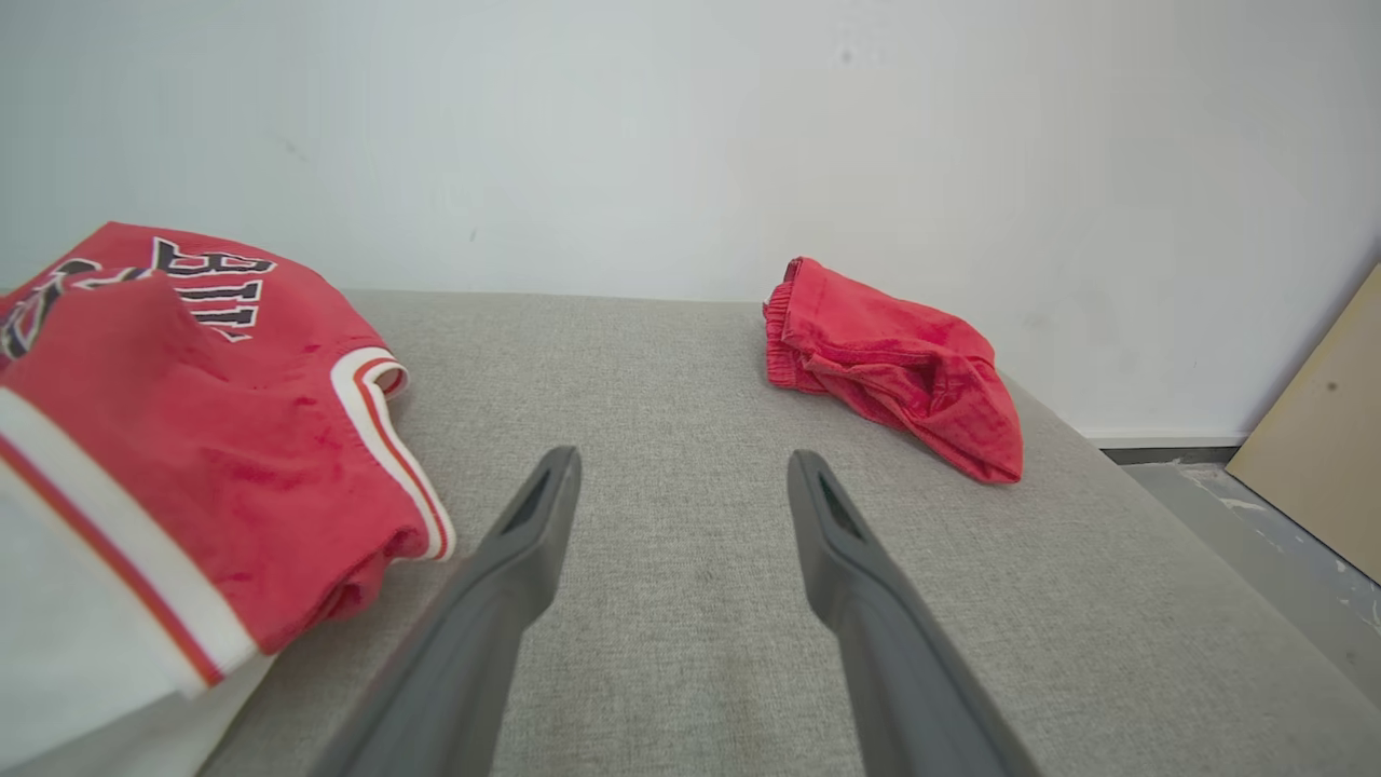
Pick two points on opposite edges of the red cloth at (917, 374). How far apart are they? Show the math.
Actual span ≈ 15.2 cm
Edge pixels: (765, 303), (1019, 423)
Span in pixels = √((1019 − 765)² + (423 − 303)²) = 281 px
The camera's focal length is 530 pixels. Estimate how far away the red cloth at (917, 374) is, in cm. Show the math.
Distance = focal length × actual span / span in pixels = 530 × 15.2 / 281 = 28.7 cm
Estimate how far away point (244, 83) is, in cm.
46.9
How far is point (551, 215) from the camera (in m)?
0.568
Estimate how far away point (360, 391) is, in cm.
19.5
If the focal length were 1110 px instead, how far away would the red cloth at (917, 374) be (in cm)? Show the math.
Distance = focal length × actual span / span in pixels = 1110 × 15.2 / 281 = 60.0 cm
